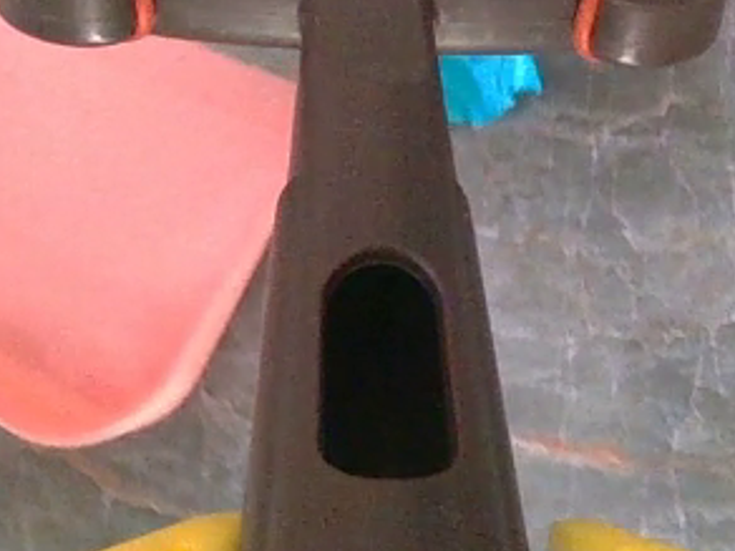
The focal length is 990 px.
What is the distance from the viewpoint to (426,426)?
8.9cm

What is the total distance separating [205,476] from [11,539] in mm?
74

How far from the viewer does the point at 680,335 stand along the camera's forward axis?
0.840ft

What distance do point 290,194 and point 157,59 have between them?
0.727 ft

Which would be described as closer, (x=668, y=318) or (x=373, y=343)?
(x=373, y=343)

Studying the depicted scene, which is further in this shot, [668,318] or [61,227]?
[61,227]

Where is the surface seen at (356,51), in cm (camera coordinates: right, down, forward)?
(-0.2, -3.1, 13.4)

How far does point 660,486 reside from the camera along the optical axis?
10.08 inches

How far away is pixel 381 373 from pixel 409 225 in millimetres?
19

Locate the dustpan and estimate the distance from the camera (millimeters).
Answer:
(76,232), 325 millimeters

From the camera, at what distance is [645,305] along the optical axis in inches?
10.22

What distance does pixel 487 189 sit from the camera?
0.909 feet

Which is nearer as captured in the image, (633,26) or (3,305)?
(633,26)

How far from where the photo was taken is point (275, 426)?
8.8 cm

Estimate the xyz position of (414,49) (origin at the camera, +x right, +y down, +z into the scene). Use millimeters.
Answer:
(7, -32, 136)

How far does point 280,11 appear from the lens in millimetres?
155

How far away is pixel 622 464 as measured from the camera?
0.852 feet

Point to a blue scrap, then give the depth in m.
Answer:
(494,86), 0.264 m

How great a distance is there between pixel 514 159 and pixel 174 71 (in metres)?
0.116
